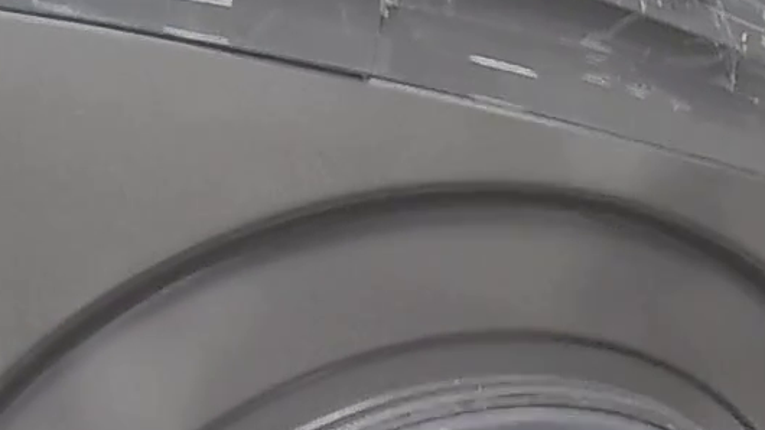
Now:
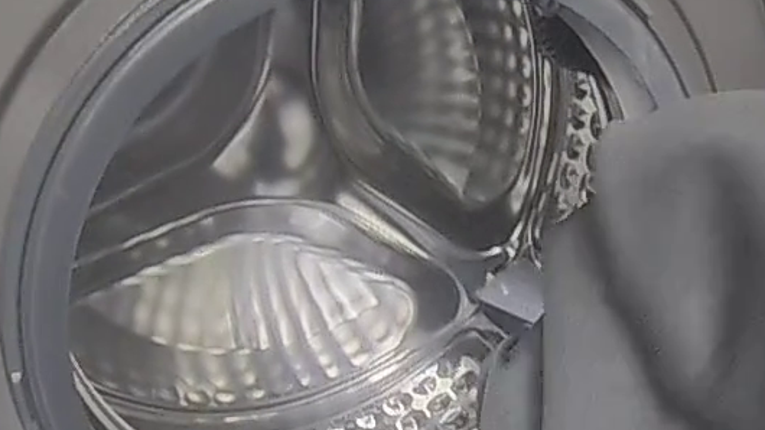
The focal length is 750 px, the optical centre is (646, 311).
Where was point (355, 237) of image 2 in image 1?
out of view
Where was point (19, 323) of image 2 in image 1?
out of view
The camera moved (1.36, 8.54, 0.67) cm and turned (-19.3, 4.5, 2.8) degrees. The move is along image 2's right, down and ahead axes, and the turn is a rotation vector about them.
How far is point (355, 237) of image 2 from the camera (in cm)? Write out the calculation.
Same point in image 1: out of view, so can't triangulate
Depth by eye ~ 58.8 cm
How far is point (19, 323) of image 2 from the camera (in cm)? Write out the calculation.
Same point in image 1: out of view, so can't triangulate
Depth by eye ~ 20.7 cm
